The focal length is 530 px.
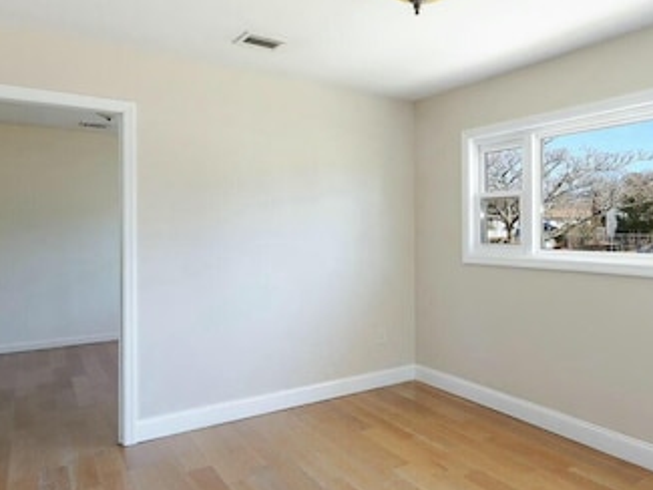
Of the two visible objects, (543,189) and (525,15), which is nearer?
(525,15)

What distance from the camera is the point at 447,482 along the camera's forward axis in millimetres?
2764

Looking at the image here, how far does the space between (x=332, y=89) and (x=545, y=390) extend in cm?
276

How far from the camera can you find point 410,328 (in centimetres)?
465

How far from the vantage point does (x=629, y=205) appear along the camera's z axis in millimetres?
2861

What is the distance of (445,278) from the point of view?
427 centimetres

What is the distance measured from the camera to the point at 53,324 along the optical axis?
7004 mm

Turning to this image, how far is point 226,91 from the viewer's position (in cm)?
388

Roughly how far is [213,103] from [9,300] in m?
4.26

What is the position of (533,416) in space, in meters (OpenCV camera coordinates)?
(1.40, 1.16, 3.39)

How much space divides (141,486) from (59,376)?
2.90m

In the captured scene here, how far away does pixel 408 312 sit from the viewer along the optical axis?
4.64 metres

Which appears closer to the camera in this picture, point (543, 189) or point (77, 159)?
point (543, 189)

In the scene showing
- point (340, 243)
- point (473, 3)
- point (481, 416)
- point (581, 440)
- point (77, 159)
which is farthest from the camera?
point (77, 159)

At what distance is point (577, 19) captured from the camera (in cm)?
253

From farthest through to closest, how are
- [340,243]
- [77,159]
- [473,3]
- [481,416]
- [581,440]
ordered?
[77,159]
[340,243]
[481,416]
[581,440]
[473,3]

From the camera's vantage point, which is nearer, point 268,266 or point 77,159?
point 268,266

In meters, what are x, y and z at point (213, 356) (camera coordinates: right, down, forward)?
(-0.71, 0.75, 3.93)

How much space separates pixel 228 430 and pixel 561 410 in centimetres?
219

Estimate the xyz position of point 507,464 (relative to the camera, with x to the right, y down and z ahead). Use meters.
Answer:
(1.03, 1.24, 2.88)

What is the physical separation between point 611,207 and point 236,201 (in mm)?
2557

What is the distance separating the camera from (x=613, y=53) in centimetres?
276

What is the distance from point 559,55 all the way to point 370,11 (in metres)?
1.32
